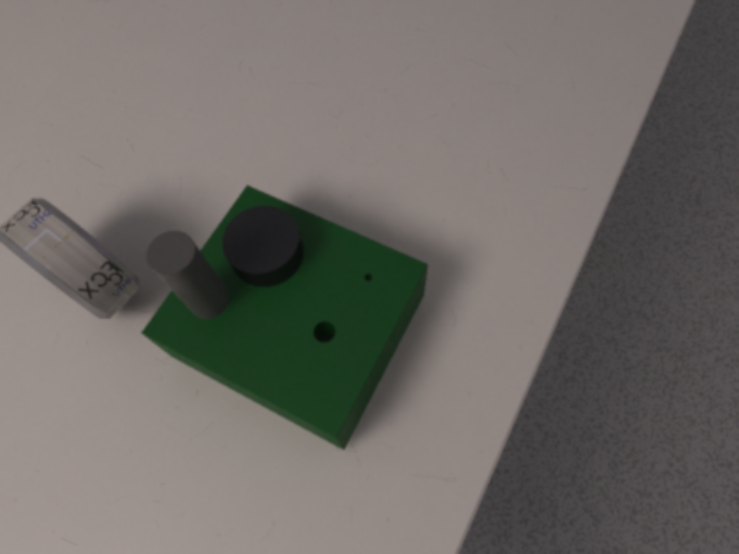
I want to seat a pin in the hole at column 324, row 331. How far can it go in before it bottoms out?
24 millimetres
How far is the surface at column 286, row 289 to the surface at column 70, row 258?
126 millimetres
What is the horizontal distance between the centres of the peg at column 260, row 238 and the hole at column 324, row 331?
64 millimetres
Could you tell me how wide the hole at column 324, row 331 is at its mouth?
13 millimetres
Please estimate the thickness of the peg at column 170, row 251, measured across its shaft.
25 millimetres
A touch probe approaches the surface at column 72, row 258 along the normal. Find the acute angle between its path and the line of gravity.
40 degrees
